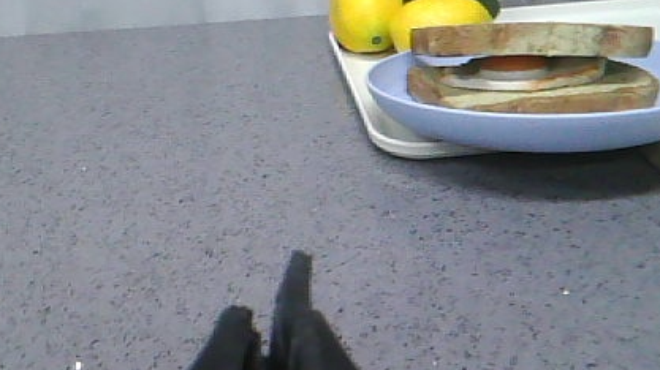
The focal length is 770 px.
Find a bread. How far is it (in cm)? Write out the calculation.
Location: (532, 40)
Opposite edges: (412, 39), (652, 39)
Size in the image = 652 - 412 = 240 px
True size ~ 14.0 cm
Depth = focal length * true size / size in the image = 770 * 14.0 / 240 = 44.9 cm
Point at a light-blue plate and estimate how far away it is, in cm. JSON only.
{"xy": [659, 113], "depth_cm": 39.9}
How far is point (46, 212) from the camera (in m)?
0.466
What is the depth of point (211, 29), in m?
0.779
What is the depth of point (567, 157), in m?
0.484
